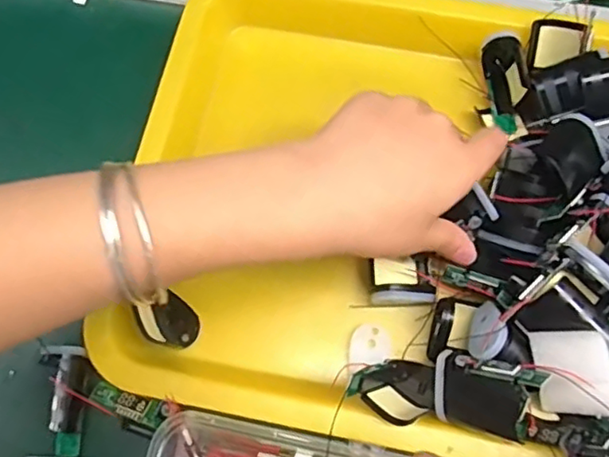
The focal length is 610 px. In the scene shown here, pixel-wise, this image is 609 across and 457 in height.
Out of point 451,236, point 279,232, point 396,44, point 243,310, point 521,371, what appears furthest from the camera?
point 396,44

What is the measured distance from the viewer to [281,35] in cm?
37.6

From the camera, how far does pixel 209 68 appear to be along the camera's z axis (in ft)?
1.194

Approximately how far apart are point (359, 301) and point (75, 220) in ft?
0.555

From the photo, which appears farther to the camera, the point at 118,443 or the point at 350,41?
the point at 350,41

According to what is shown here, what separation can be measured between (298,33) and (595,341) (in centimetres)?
24.4

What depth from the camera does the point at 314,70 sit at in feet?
1.225

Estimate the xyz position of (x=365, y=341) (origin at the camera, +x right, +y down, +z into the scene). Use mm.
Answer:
(33, 61, 328)

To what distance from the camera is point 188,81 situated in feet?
1.176

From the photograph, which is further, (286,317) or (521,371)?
(286,317)

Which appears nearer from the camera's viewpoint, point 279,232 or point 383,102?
point 279,232

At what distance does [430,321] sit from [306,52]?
180 millimetres

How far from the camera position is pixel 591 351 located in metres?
0.267

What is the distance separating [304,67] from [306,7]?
0.041m

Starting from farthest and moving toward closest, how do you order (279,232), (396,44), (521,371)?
1. (396,44)
2. (521,371)
3. (279,232)

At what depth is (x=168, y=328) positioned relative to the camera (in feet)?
1.084

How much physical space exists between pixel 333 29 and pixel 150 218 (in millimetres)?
215

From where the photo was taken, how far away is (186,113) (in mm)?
352

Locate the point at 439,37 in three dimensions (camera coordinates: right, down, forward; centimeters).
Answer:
(8.5, -12.0, 37.6)

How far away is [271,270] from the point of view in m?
0.346

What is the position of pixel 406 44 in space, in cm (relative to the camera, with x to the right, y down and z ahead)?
(6.4, -11.6, 37.9)

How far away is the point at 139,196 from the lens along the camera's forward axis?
22.2 cm

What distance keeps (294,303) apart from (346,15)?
0.184m
